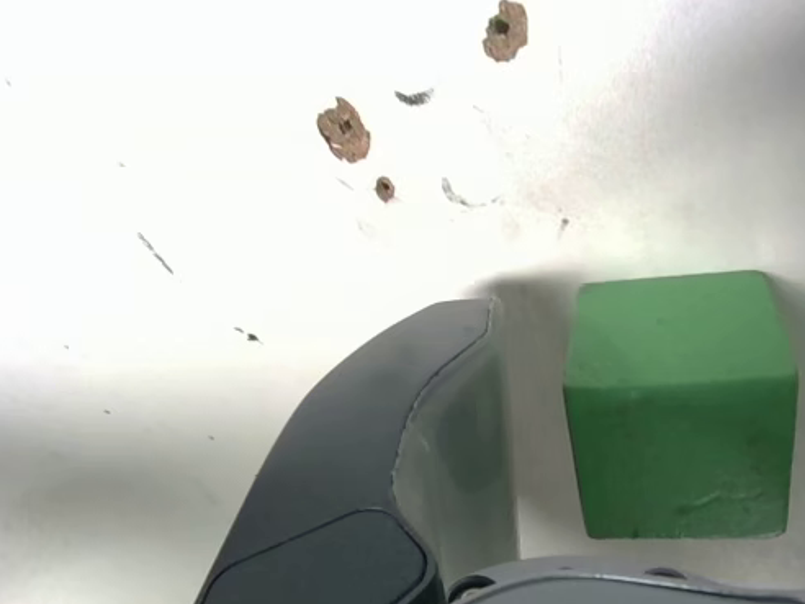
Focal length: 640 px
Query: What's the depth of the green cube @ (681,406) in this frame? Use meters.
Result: The green cube @ (681,406) sits about 0.110 m away.
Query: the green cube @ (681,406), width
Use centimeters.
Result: Approximately 3.9 cm.
